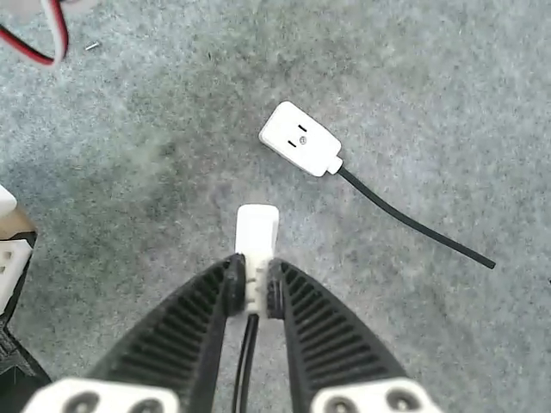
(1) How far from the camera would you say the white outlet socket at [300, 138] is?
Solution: 26.1 centimetres
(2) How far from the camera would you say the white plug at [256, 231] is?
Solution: 14.3 centimetres
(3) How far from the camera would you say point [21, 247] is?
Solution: 24.6 centimetres
